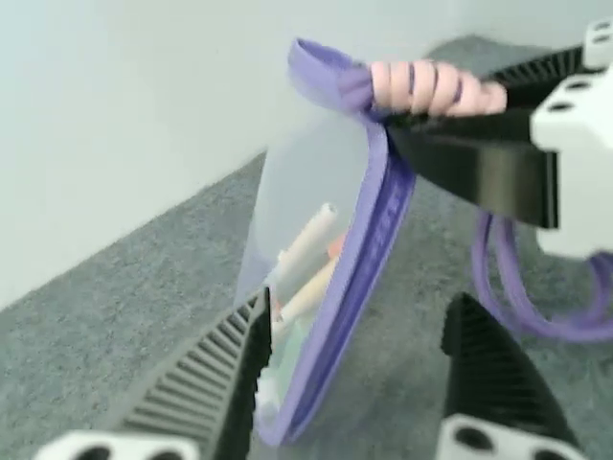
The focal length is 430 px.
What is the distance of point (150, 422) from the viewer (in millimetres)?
82

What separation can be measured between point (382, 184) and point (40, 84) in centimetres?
37.7

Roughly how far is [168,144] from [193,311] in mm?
211

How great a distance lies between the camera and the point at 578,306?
11.90 inches

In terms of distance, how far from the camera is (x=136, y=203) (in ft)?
1.623

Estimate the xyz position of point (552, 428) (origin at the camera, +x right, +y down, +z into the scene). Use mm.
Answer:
(43, 34, 75)

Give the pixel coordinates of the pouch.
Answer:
(316,220)

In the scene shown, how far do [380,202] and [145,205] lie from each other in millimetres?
400

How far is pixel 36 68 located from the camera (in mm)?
390

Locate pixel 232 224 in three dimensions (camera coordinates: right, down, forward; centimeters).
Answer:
(-7.8, -0.6, 46.7)

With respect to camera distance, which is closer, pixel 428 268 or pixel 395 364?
pixel 395 364

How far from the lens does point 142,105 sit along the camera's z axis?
0.459m

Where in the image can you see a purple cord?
(508,287)

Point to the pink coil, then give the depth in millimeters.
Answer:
(436, 86), 144 millimeters

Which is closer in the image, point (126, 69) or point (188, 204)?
point (126, 69)

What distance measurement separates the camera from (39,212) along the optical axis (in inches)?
17.17

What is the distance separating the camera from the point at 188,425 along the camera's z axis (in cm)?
8.1

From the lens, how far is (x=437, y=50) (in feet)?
2.311

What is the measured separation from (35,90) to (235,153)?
0.222m

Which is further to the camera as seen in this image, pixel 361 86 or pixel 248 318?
pixel 361 86
